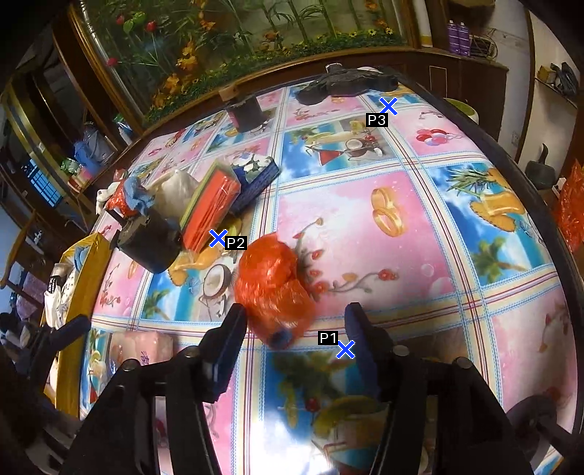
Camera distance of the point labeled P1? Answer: Estimated at 0.127 m.
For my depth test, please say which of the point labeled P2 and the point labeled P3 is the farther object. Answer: The point labeled P3, it's more distant.
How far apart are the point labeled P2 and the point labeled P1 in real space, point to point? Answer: Looks like 0.158 m.
